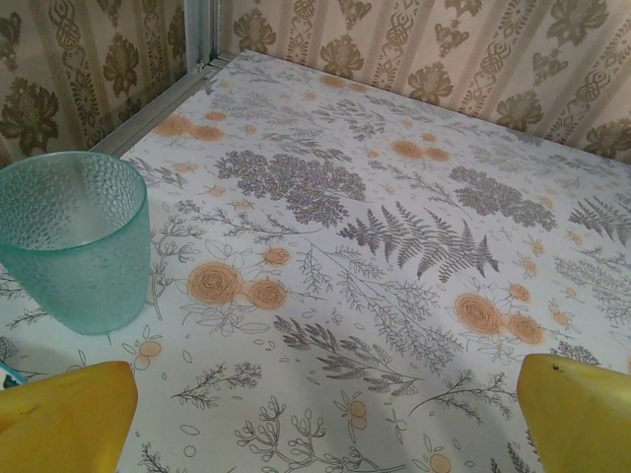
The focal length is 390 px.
Q1. Is the gap between the fingertips and the translucent teal plastic cup smaller than 4in?
A1. no

